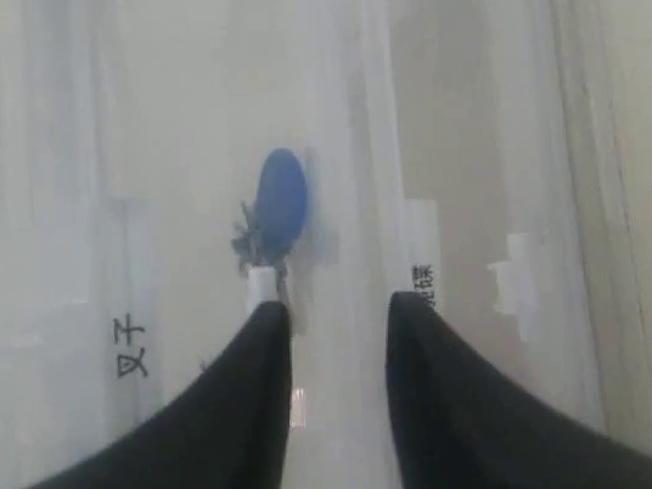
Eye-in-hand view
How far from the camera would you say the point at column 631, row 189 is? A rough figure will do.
Roughly 17 cm
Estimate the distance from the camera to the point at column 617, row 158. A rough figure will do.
Roughly 17 cm
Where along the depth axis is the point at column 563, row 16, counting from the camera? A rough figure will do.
Roughly 19 cm
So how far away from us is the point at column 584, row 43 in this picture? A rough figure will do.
Roughly 18 cm
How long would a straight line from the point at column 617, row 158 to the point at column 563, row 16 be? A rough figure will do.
Roughly 5 cm
